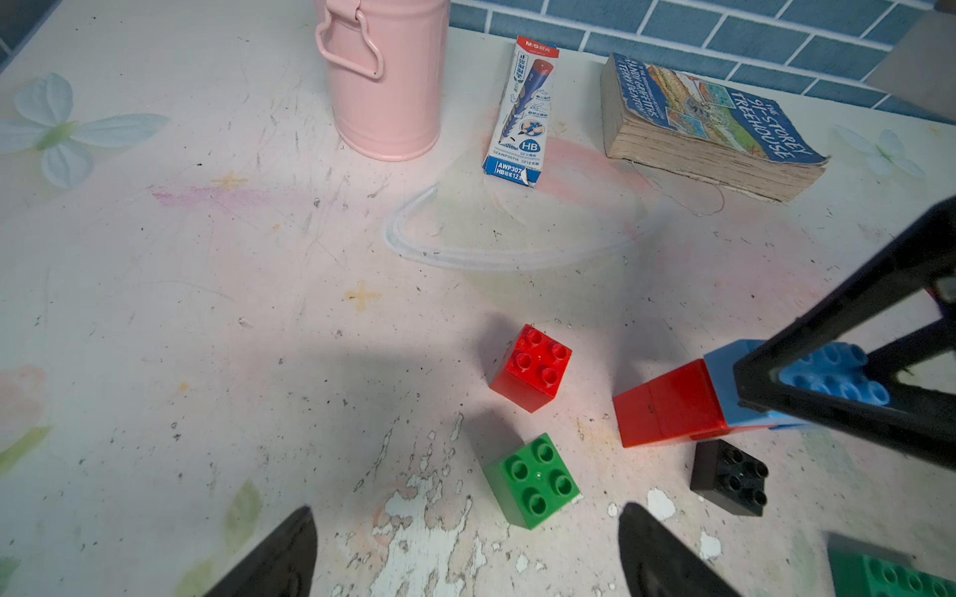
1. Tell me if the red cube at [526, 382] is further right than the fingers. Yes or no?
Yes.
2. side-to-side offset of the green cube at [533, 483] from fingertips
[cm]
3.3 cm to the right.
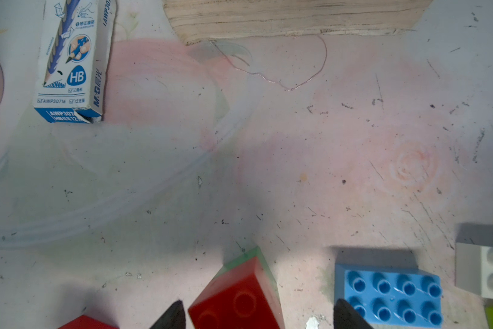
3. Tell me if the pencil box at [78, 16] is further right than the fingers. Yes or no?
No.
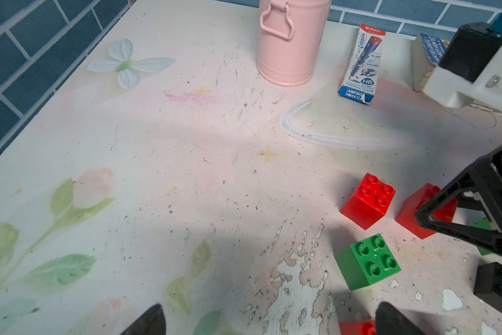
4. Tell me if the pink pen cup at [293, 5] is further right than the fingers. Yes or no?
Yes.
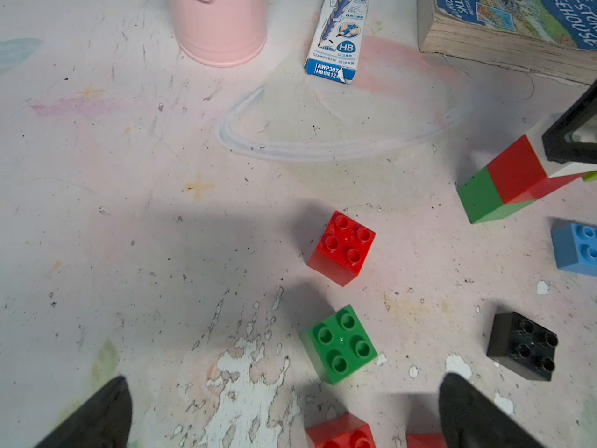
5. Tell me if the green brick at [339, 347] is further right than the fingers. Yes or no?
Yes.
